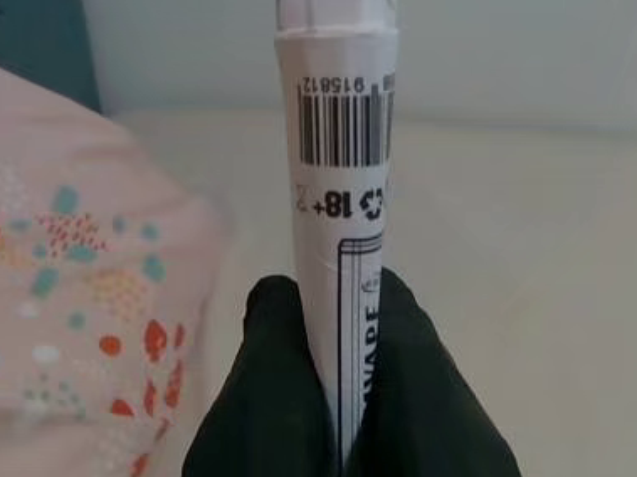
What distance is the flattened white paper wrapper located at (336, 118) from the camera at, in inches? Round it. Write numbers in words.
three inches
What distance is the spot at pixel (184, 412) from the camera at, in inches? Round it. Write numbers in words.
twenty-four inches
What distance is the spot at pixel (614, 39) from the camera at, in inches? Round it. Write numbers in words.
thirty-six inches
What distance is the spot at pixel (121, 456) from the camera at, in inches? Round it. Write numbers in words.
nineteen inches
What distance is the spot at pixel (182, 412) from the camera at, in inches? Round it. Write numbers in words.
twenty-four inches
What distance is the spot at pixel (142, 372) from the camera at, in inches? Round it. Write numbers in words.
twenty-one inches
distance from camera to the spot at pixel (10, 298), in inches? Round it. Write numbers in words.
nineteen inches
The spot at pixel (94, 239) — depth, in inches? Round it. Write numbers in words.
twenty-two inches
